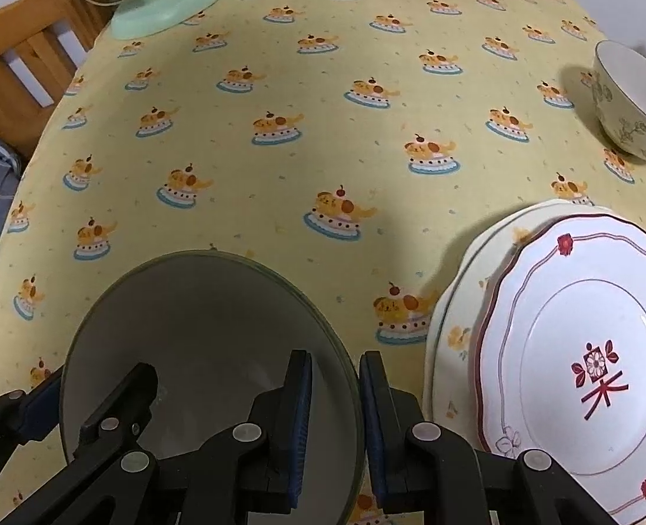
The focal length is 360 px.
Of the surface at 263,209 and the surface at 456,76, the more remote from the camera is the surface at 456,76.
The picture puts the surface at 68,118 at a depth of 29.7 cm.
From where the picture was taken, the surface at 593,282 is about 16.9 cm away.
